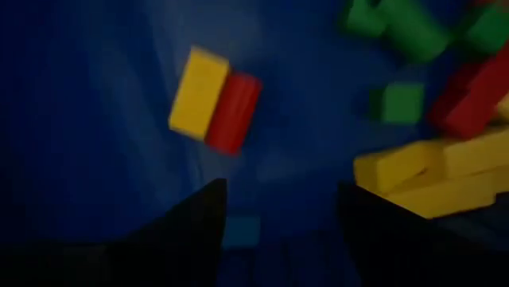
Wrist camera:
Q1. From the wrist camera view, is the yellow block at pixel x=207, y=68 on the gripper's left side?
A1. Yes.

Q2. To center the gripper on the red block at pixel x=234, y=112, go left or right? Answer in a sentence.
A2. The answer is left.

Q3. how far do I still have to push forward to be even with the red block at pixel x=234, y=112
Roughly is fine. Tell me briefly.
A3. Roughly 4 in ahead of the tips.

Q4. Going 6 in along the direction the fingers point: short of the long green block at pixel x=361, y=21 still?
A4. No.

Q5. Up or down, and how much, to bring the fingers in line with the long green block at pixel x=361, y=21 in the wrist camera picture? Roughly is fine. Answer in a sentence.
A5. It's 3 in up.

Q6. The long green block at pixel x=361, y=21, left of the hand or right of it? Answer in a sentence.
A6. I'm going with right.

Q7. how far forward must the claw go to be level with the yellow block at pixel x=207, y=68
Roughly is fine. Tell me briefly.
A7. 4 in ahead.

